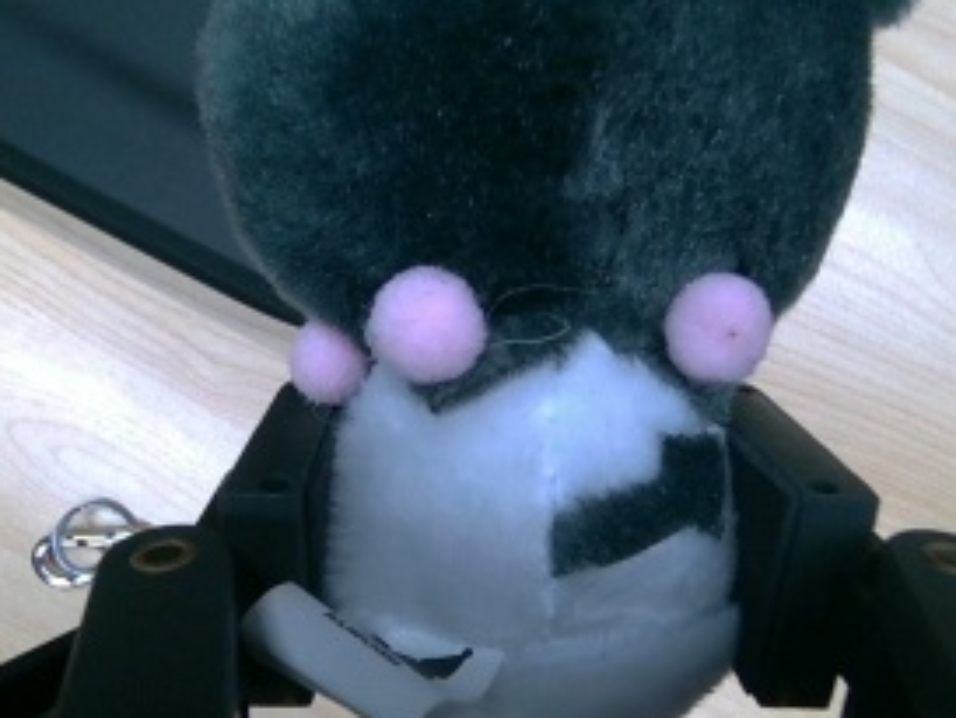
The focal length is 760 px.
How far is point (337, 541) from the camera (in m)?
0.084
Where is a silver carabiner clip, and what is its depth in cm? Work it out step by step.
Pixel: (68, 551)
Edges: (46, 580), (120, 506)
Size in pixels = sqrt((120 - 46)**2 + (580 - 506)**2) = 105 px
Real size ~ 4.4 cm
Depth = focal length * real size / size in pixels = 760 * 4.4 / 105 = 31.8 cm
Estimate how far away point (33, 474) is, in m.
0.308
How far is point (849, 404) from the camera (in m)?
0.290
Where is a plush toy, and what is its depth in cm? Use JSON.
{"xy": [537, 162], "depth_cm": 7.0}
